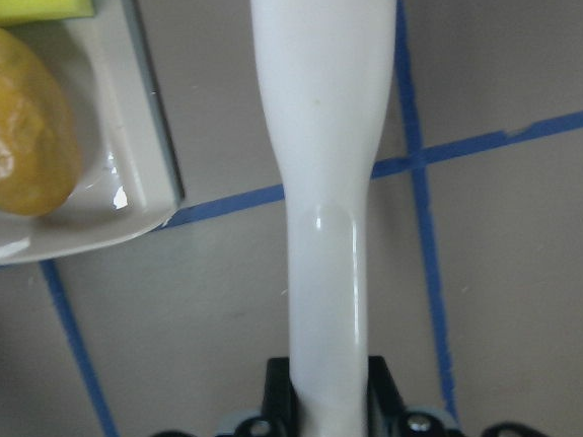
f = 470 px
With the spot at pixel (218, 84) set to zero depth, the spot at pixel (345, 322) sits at -141 millimetres.
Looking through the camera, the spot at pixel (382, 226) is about 297 millimetres away.
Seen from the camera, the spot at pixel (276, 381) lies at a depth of 141 millimetres.
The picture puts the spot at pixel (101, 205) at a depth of 283 millimetres.
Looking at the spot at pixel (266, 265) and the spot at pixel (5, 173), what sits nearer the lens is the spot at pixel (5, 173).
